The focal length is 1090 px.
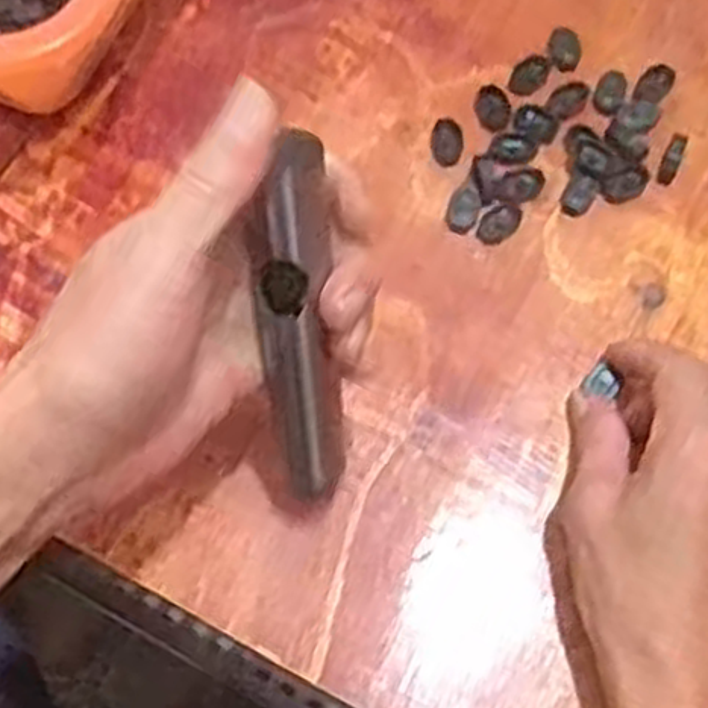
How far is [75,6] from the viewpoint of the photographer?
42.7 centimetres

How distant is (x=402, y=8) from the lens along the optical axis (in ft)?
1.743

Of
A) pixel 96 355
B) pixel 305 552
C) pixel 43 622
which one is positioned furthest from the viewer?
pixel 43 622

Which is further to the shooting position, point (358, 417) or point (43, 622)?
point (43, 622)

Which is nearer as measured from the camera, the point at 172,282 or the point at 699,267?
the point at 172,282

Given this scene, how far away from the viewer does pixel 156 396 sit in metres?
0.331

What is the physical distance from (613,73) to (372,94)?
0.382ft

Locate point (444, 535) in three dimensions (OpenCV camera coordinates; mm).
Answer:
(37, 74, 446)

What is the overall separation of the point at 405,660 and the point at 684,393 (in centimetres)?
14.9

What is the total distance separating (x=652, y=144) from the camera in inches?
19.77

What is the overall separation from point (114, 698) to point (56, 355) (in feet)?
2.609

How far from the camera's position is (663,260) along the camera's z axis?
48.9cm

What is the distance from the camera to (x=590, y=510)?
405 mm

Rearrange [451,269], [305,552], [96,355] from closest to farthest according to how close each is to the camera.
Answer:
[96,355], [305,552], [451,269]

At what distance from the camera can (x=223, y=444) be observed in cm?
47.5

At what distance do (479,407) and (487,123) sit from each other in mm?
138

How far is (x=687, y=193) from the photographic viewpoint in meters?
0.501

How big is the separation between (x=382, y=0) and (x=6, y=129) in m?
0.191

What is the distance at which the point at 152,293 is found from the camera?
0.310 metres

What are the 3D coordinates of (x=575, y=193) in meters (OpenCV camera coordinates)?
(0.101, -0.074, 0.497)

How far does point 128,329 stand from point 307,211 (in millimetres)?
70

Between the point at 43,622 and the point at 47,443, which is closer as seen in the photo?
the point at 47,443

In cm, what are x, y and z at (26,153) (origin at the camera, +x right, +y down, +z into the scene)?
(-15.1, -9.2, 50.1)
